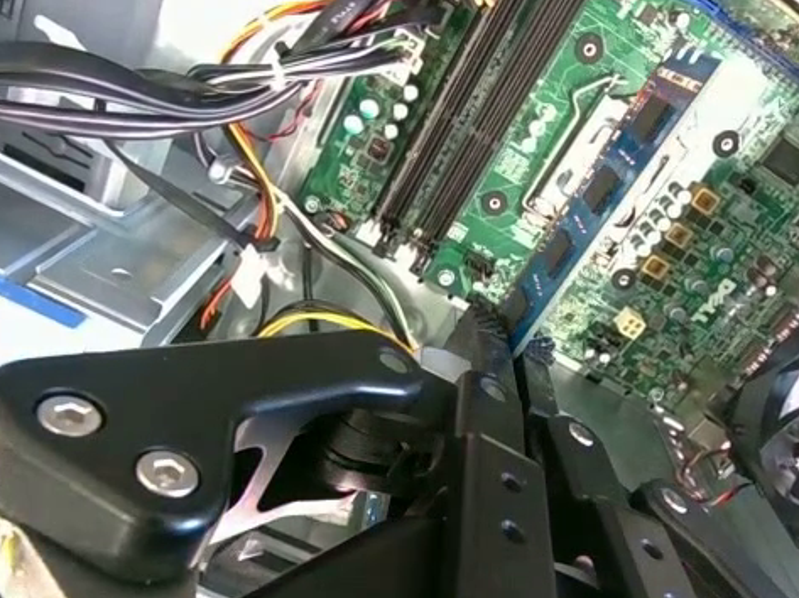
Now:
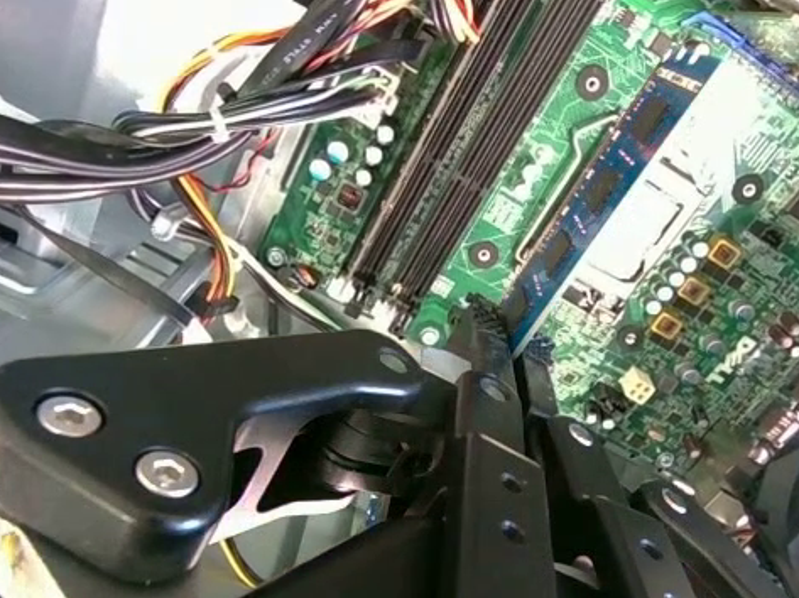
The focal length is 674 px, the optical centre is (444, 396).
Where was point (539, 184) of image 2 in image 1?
[543, 139]
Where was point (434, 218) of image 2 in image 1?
[451, 169]
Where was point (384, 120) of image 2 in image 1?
[410, 80]
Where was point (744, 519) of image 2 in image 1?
[725, 443]
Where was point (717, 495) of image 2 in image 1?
[701, 423]
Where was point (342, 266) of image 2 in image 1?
[370, 211]
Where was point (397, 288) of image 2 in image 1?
[418, 232]
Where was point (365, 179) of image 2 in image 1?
[393, 133]
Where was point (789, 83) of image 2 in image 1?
[758, 47]
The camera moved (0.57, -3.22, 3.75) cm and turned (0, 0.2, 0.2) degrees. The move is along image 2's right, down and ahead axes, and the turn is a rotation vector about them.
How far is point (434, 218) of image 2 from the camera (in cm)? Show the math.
Match in image 1: (451, 169)
Lens distortion: small
Corrected for the turn = (451, 169) rotated by (0, -0.2, -0.2) degrees = (448, 169)
Parallax in y = 169 - 218 = -49 px
Pixels from centre = 169 - 396 = -227 px
Depth = (focal length × move down - pixels from centre × move ahead) / parallax = (674 × (-3.22) - (-227) × 3.75) / (-49) = (-2170.28 - (-851.25)) / (-49) = -1319.03 / (-49) = 26.9 cm
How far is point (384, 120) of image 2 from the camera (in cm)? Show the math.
Match in image 1: (410, 80)
Lens distortion: small
Corrected for the turn = (410, 80) rotated by (0, -0.2, -0.2) degrees = (407, 80)
Parallax in y = 80 - 120 = -40 px
Pixels from centre = 80 - 396 = -316 px
Depth = (focal length × move down - pixels from centre × move ahead) / parallax = (674 × (-3.22) - (-316) × 3.75) / (-40) = (-2170.28 - (-1185)) / (-40) = -985.28 / (-40) = 24.6 cm
